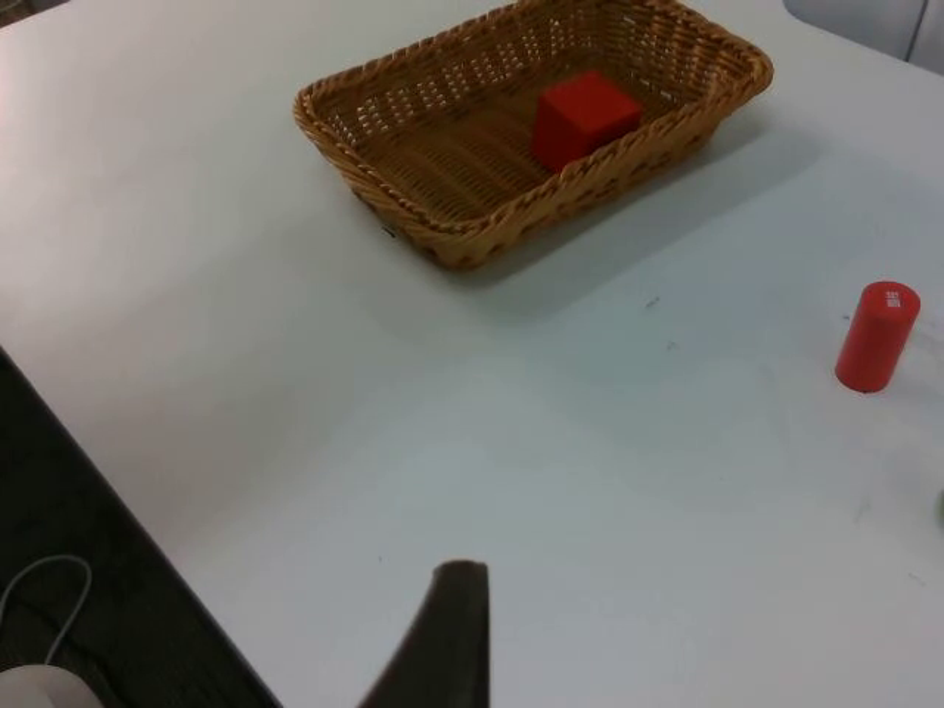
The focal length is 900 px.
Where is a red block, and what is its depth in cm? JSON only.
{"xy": [584, 111], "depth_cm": 57.9}
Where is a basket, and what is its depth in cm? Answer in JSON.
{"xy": [424, 126], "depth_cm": 65.8}
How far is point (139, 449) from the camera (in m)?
0.496
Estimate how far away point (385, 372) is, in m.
0.527
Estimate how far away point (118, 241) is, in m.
0.616
